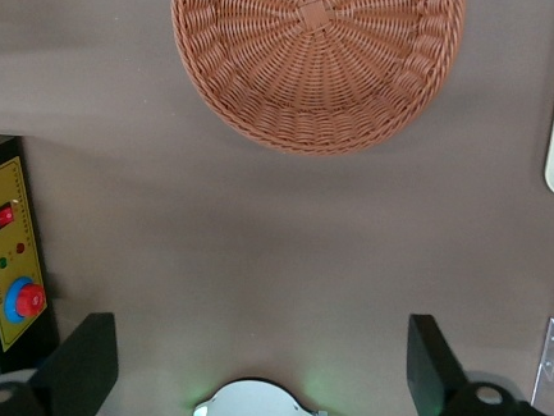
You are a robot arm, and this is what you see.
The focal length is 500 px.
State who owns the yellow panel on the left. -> I can't tell who owns it from the photo.
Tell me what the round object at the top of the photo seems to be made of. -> It seems to be made of woven wicker or a similar rattan-like material.
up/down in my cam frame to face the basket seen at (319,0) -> up
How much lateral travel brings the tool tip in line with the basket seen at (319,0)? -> right: 3.2 cm
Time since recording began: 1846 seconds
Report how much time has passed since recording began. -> 1846 seconds have passed since recording began.
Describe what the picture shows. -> A plain grey-brown surface is seen from above with a brown woven basket at the top, a yellow and black control panel with a red button on the left, a white rounded object at the bottom, and dark gripper fingers at the lower edges.
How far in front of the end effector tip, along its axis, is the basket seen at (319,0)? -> ~40.2 cm
